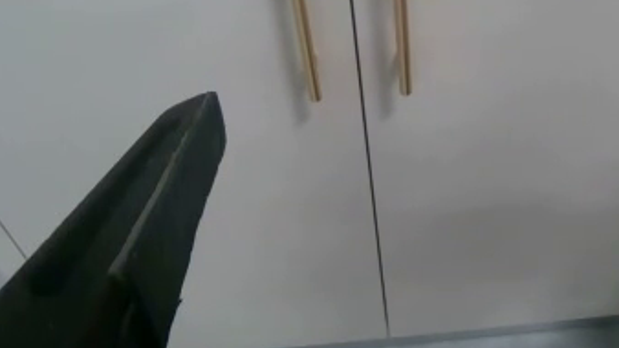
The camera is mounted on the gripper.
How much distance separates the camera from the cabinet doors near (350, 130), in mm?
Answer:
589 mm
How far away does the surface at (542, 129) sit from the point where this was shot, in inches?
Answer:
23.0 in
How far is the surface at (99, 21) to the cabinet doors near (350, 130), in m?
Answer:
0.238 m
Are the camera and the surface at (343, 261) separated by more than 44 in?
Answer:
No
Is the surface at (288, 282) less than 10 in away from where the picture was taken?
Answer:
No
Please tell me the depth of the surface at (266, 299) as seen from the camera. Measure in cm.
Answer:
78.3 cm
